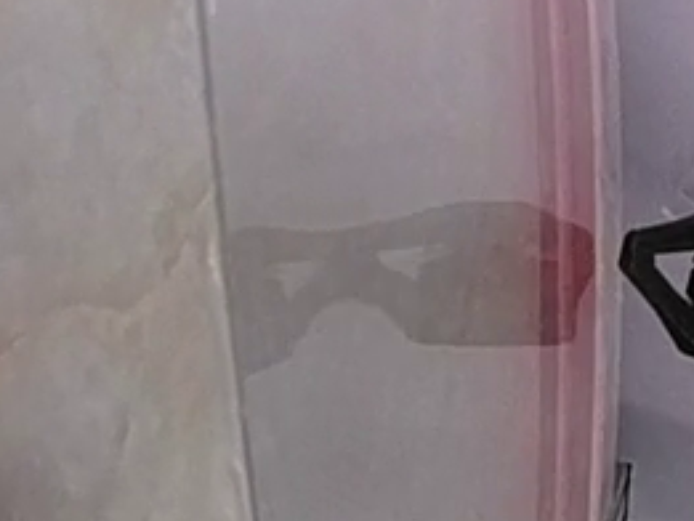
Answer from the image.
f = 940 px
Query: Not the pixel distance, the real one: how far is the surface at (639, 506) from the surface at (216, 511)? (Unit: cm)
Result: about 64.5 centimeters
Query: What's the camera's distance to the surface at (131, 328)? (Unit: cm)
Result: about 11.4 centimeters
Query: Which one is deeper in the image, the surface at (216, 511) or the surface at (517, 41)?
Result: the surface at (517, 41)
